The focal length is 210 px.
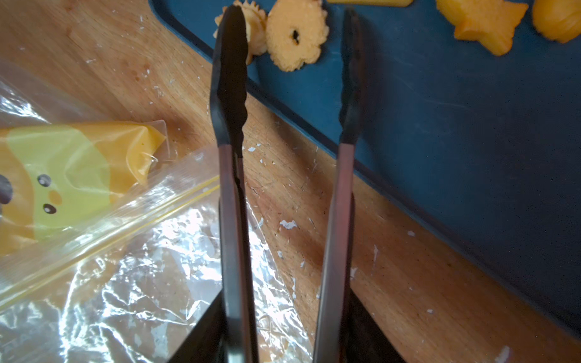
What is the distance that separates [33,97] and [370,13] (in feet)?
0.75

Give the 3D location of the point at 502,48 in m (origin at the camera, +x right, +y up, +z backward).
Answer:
(0.129, 0.076, -0.130)

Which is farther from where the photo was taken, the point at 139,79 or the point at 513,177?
the point at 139,79

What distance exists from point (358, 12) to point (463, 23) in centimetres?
6.4

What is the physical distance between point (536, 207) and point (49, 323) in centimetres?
31.3

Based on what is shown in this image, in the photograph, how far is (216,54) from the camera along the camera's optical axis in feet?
0.35

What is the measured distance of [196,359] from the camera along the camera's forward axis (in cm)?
6.2

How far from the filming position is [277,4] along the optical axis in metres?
0.14

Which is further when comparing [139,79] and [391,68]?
[139,79]

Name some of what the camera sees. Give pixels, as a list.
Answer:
- ring cookie (296, 34)

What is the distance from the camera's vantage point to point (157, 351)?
0.494ft

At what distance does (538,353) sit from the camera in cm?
13.6

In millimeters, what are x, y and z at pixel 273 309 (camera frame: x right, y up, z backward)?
(-12, -83, -149)

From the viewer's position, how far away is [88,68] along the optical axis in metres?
0.17

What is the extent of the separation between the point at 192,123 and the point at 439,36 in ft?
0.59

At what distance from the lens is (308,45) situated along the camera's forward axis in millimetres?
138

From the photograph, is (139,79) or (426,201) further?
(139,79)

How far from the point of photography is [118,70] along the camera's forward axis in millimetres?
166
